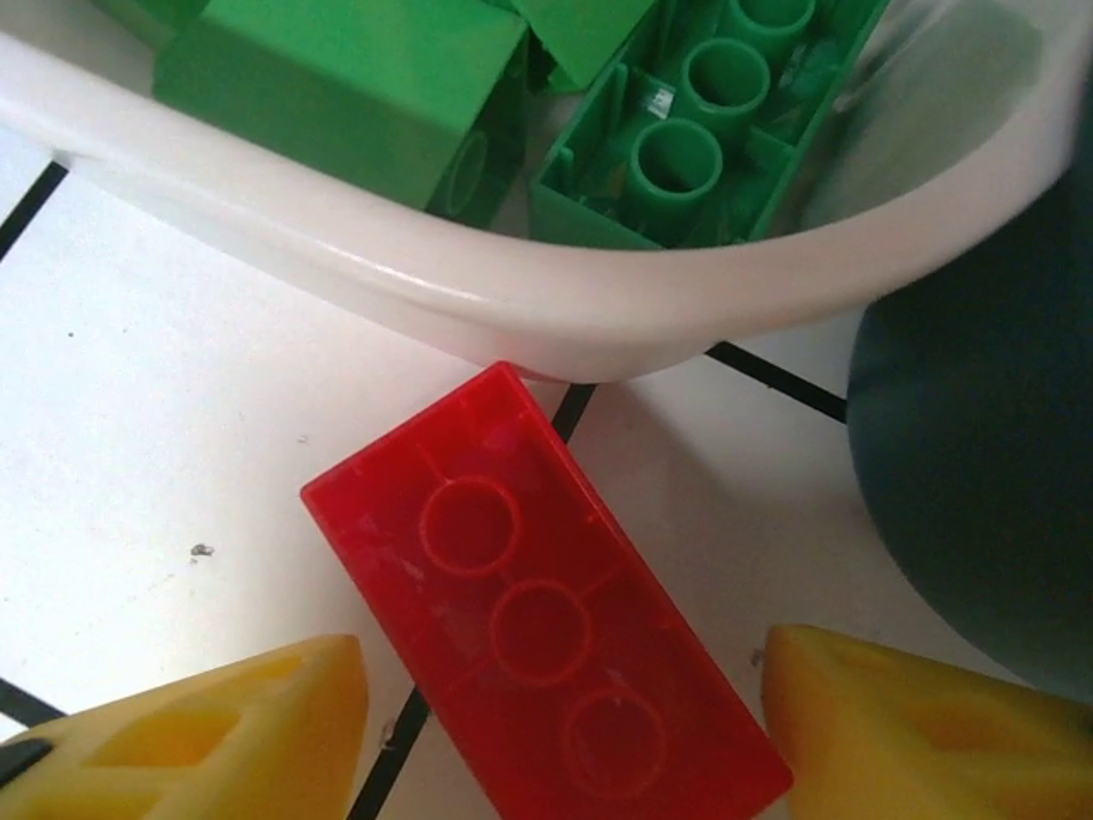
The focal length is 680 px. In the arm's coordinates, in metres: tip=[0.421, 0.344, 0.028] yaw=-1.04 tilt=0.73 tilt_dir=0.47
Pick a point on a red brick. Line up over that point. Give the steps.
Red brick: at (543, 638)
Going straight down, the gripper lands at: (560, 666)
Error right in the image ≈ -0.003 m
Error up in the image ≈ 0.004 m
Image right, in the arm's axes = (cos(yaw), sin(yaw)) = (cos(-1.04), sin(-1.04)) = (0.506, -0.862)
Image up, in the arm's axes = (-sin(yaw), cos(yaw)) = (0.862, 0.506)
Move = error right × image right + error up × image up = -0.003 × (0.506, -0.862) + 0.004 × (0.862, 0.506) = (0.002, 0.005) m
Goal = tip + move = (0.421, 0.344) + (0.002, 0.005) = (0.423, 0.349) m
Distance to move = √(0.002² + 0.005²) = 0.005 m
Lined up before the move (within 0.02 m)? 0.005 < 0.02, so yes
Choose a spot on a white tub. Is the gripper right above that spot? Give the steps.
White tub: at (344, 240)
Going straight down, the gripper lands at: (560, 666)
Error right in the image ≈ -0.018 m
Error up in the image ≈ 0.034 m
Image right, in the arm's axes = (cos(yaw), sin(yaw)) = (cos(-1.04), sin(-1.04)) = (0.506, -0.862)
Image up, in the arm's axes = (-sin(yaw), cos(yaw)) = (0.862, 0.506)
Move = error right × image right + error up × image up = -0.018 × (0.506, -0.862) + 0.034 × (0.862, 0.506) = (0.020, 0.033) m
Goal = tip + move = (0.421, 0.344) + (0.020, 0.033) = (0.441, 0.377) m
Distance to move = √(0.020² + 0.033²) = 0.039 m
Lined up (within 0.02 m)? 0.039 ≥ 0.02, so no
